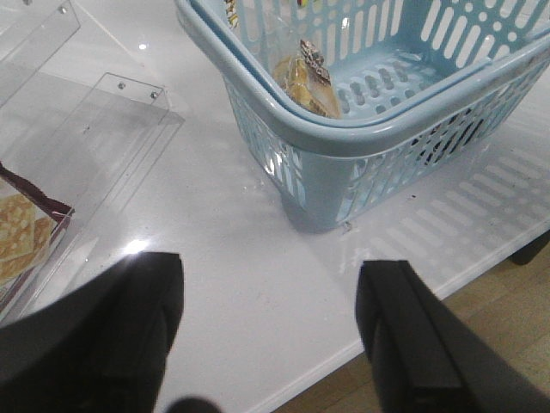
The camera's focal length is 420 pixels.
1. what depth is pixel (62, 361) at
7.1 centimetres
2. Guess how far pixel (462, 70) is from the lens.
26.6 centimetres
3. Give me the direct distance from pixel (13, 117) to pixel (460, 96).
49.8 centimetres
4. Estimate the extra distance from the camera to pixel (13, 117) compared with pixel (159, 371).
41.9 centimetres
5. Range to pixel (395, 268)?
10.6 centimetres
